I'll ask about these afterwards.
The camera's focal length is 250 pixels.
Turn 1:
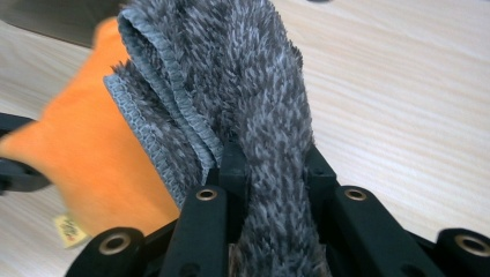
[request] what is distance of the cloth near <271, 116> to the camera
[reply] 8.0 centimetres
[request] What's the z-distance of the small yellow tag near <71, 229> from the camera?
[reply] 12.7 centimetres
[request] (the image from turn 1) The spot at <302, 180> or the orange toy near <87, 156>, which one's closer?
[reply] The spot at <302, 180>
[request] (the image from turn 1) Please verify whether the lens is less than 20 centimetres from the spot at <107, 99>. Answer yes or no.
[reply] Yes
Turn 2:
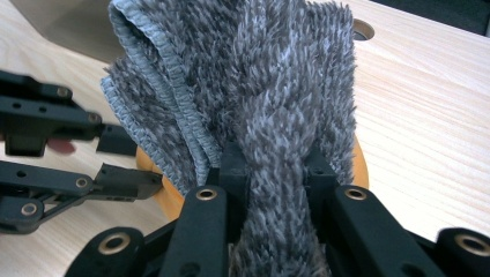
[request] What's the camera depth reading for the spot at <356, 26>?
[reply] 34.8 centimetres
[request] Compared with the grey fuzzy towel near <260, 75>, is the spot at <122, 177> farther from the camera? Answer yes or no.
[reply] Yes
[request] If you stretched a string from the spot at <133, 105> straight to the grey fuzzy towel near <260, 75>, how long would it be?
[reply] 5.6 centimetres
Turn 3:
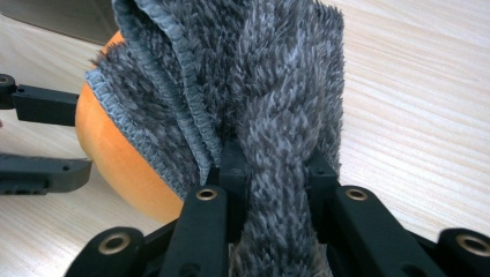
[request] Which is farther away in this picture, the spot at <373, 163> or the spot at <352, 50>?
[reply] The spot at <352, 50>
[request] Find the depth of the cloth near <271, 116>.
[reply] 7.9 centimetres
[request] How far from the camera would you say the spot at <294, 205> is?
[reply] 7.2 centimetres
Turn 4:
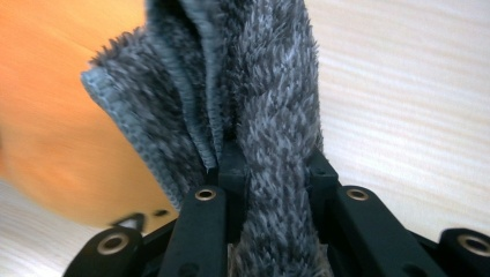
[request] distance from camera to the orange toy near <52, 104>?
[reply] 20.0 centimetres
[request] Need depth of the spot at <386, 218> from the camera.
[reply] 6.1 centimetres
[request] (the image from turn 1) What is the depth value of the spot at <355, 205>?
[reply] 6.6 centimetres
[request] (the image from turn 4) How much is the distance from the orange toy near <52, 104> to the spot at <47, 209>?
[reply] 8.5 centimetres
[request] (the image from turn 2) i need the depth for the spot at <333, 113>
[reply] 10.8 centimetres
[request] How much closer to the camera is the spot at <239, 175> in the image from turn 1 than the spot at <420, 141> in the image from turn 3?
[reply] 13.3 centimetres
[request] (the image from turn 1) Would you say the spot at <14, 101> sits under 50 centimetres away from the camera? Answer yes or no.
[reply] Yes
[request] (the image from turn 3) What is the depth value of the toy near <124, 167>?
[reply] 12.1 centimetres
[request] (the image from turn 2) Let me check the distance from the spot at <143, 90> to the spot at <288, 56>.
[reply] 5.9 centimetres
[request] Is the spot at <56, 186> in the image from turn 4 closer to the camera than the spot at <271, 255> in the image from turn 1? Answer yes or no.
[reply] No
